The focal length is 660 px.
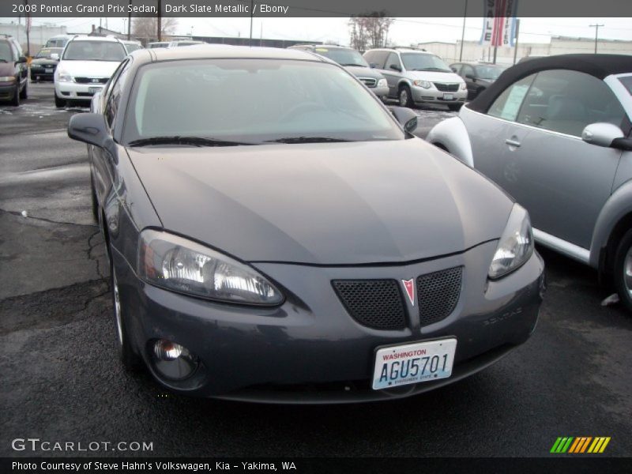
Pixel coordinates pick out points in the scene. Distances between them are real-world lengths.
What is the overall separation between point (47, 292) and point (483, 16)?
4127 cm

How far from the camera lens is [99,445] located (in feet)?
8.38

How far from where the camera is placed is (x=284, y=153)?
329 cm

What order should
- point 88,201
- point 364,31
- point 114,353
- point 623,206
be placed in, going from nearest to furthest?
point 114,353, point 623,206, point 88,201, point 364,31

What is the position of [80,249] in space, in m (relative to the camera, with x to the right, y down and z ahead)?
(-1.77, 0.09, 4.99)

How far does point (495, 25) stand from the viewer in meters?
40.3

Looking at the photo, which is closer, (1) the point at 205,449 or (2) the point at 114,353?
(1) the point at 205,449

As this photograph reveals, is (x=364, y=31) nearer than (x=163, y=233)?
No

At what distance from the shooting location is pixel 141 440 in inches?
102

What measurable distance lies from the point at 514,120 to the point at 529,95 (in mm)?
210

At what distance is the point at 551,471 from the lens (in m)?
2.49

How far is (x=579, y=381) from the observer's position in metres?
3.17

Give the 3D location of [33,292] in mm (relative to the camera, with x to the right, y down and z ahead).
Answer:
(-1750, 345, 4109)

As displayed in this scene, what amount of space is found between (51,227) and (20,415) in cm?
309

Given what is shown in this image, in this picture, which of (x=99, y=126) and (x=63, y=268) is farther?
(x=63, y=268)

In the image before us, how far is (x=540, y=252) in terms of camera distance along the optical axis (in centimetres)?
527

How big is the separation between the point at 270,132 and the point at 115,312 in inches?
48.7

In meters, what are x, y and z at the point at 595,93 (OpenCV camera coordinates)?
(1.91, -0.98, 4.53)

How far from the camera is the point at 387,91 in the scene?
60.6 feet

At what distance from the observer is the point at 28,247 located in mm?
4992

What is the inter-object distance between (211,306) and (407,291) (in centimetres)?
70

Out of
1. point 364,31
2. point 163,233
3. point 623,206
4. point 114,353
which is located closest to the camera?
point 163,233

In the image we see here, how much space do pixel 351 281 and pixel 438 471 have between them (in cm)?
78
